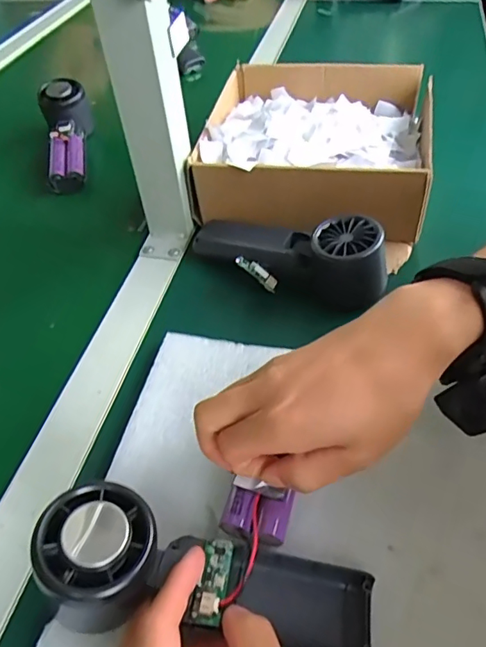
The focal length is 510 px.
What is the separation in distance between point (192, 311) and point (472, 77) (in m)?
0.638

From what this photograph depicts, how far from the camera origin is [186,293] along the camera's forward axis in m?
0.449

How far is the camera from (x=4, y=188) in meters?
0.719

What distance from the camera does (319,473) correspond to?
0.251 meters

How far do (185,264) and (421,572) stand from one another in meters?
0.301

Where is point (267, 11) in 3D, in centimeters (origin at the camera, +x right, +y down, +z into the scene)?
(5.0, -62.6, 101.7)

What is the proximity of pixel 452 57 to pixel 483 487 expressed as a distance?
81.4 centimetres

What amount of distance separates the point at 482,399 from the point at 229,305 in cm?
21.9

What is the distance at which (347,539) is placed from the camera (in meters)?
0.278

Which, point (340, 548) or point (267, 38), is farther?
point (267, 38)

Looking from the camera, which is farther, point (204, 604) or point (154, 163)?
point (154, 163)

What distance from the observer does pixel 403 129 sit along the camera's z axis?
0.504 metres

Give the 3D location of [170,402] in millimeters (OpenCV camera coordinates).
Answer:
(-49, 54, 343)

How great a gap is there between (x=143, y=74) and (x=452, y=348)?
0.939 feet

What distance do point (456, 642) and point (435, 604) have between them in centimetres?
1.8

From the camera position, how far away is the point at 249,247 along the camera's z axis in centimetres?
42.6

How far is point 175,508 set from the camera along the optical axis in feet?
0.975

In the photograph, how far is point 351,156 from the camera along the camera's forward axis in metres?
0.450

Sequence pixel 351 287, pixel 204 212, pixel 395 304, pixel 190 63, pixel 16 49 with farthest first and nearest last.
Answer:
pixel 16 49
pixel 190 63
pixel 204 212
pixel 351 287
pixel 395 304

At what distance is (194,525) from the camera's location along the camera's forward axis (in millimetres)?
291

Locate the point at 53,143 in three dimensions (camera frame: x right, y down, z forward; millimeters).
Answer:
(-212, -201, 567)

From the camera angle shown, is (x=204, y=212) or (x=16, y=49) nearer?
(x=204, y=212)

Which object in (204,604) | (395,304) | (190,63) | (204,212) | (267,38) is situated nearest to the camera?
(204,604)
